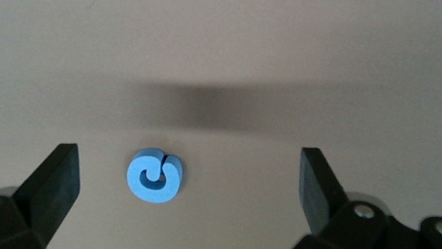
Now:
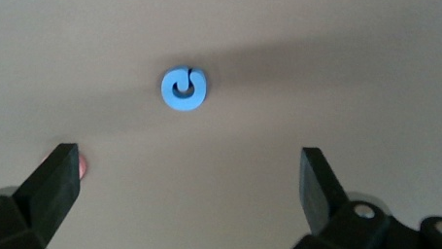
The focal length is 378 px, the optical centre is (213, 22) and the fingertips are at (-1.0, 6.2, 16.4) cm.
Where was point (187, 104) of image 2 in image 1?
[157, 196]
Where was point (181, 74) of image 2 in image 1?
[152, 161]
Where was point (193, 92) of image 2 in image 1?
[164, 185]
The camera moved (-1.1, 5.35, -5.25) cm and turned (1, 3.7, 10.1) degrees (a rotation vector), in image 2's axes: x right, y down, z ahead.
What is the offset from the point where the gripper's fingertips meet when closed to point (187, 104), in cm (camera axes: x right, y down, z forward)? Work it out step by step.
Same point in image 1: (157, 196)
Lens distortion: small
Corrected for the turn = (157, 196) rotated by (-1, -3.7, -10.1) degrees = (164, 215)
Shift in y = 215 - 104 = 111 px
Pixels from centre = 215 - 22 = 193 px
Depth = (focal length * move down - pixels from centre * move ahead) / shift = (378 * 5.35 - 193 * (-5.25)) / 111 = (2022.3 - (-1013.25)) / 111 = 3035.55 / 111 = 27.3 cm
Right of the camera = (x - centre x) * depth / focal length = (187 - 213) * 27.3 / 378 = -1.9 cm
Down from the camera = (y - centre y) * depth / focal length = (104 - 22) * 27.3 / 378 = 5.9 cm
Offset = (right, down, depth) - fingertips = (-1.9, 5.9, 27.3) - (-1.0, 6.2, 16.4) = (-0.9, -0.3, 10.9) cm
Is that point where the fingertips would close? no
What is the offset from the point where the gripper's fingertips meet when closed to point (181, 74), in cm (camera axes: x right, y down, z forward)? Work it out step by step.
Same point in image 1: (152, 161)
Lens distortion: small
Corrected for the turn = (152, 161) rotated by (-1, -3.7, -10.1) degrees = (153, 181)
Shift in y = 181 - 74 = 107 px
Pixels from centre = 181 - 22 = 159 px
Depth = (focal length * move down - pixels from centre * move ahead) / shift = (378 * 5.35 - 159 * (-5.25)) / 107 = (2022.3 - (-834.75)) / 107 = 2857.05 / 107 = 26.7 cm
Right of the camera = (x - centre x) * depth / focal length = (181 - 213) * 26.7 / 378 = -2.3 cm
Down from the camera = (y - centre y) * depth / focal length = (74 - 22) * 26.7 / 378 = 3.7 cm
Offset = (right, down, depth) - fingertips = (-2.3, 3.7, 26.7) - (-1.0, 6.2, 16.4) = (-1.3, -2.5, 10.3) cm
Is that point where the fingertips would close? no
